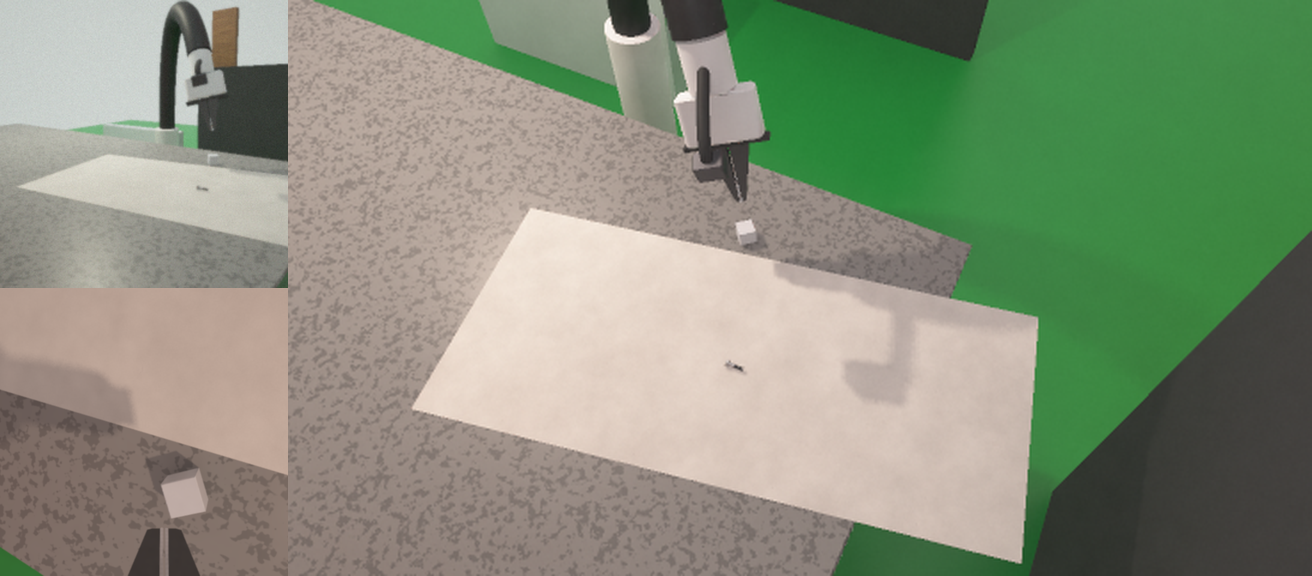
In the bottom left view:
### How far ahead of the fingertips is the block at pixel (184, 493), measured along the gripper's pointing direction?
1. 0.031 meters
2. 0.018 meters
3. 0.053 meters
3

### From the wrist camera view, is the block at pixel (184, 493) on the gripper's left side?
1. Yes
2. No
2

